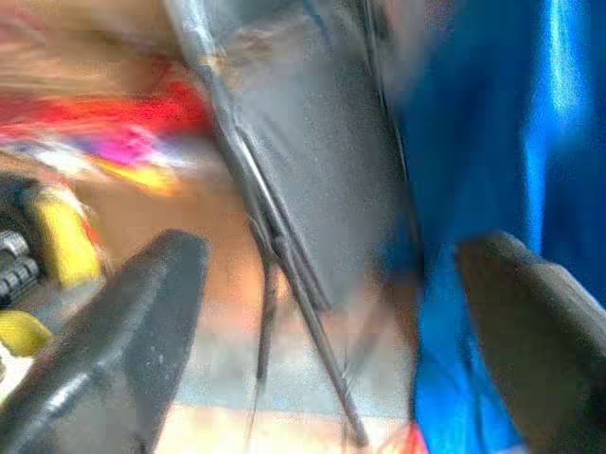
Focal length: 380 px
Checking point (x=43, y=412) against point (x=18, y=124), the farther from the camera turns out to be point (x=18, y=124).
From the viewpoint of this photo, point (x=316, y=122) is 0.559 meters away.
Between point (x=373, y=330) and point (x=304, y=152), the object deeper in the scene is point (x=373, y=330).
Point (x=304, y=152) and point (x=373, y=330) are 0.471 meters apart.
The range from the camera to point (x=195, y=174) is 0.512 meters.
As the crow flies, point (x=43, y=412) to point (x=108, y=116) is 0.519 meters.
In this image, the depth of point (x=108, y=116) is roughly 0.499 meters.
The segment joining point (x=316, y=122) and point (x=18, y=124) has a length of 0.402 meters.
